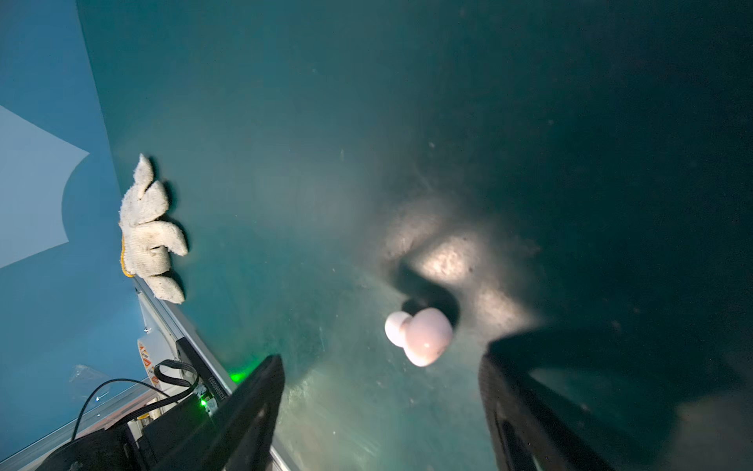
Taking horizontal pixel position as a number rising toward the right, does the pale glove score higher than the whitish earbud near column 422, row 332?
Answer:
no
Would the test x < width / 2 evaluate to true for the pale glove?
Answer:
yes
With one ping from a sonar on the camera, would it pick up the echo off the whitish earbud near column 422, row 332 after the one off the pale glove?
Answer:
no
